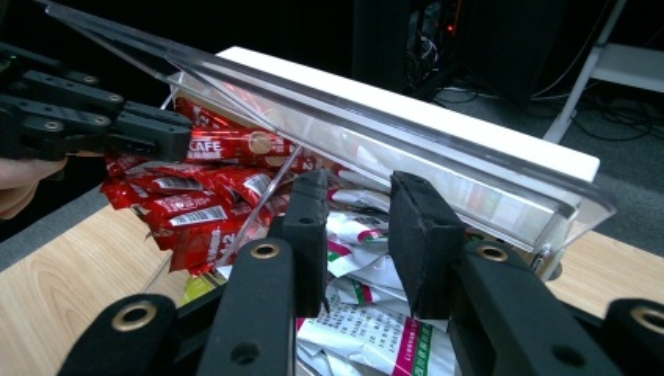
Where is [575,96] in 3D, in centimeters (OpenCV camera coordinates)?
(108.0, -40.4, 149.4)

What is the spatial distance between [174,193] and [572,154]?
21.4 cm

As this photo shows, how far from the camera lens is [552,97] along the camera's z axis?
1705 mm

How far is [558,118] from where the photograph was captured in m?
1.601

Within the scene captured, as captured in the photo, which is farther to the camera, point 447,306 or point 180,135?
point 180,135

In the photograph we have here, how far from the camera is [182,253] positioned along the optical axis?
17.5cm

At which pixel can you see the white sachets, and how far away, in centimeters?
[368,329], 15.4 centimeters

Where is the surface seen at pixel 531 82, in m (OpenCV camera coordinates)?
(0.836, -0.440, 1.412)

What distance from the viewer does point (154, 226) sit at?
0.190 metres

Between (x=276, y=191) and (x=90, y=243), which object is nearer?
(x=276, y=191)

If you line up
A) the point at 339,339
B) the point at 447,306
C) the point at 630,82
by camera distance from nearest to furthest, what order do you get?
the point at 447,306, the point at 339,339, the point at 630,82

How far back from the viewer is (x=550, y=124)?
1.643 meters

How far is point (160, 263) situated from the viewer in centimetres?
44.0

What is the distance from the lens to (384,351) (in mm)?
144

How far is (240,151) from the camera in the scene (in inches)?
8.60

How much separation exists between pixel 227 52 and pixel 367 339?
0.236 meters

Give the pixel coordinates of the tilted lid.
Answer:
[392, 133]

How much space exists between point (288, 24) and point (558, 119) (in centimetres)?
130.5

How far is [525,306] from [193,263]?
0.166 meters
